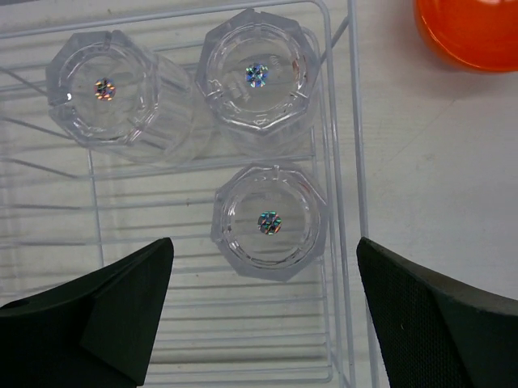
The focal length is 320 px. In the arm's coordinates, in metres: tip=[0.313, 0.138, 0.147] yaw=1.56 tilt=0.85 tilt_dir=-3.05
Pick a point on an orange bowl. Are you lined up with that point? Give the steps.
Orange bowl: at (469, 33)
Going straight down, the gripper lands at: (268, 230)
Offset right in the image ≈ 0.148 m
Offset up in the image ≈ 0.145 m
Image right, in the arm's axes = (cos(yaw), sin(yaw)) = (cos(1.56), sin(1.56)) = (0.011, 1.000)
Image up, in the arm's axes = (-sin(yaw), cos(yaw)) = (-1.000, 0.011)
Move = offset right × image right + offset up × image up = 0.148 × (0.011, 1.000) + 0.145 × (-1.000, 0.011) = (-0.143, 0.150) m
New position = tip + move = (0.313, 0.138) + (-0.143, 0.150) = (0.170, 0.288) m
Length of the move = √((-0.143)² + 0.150²) = 0.207 m
Lined up (within 0.02 m)? 0.207 ≥ 0.02, so no
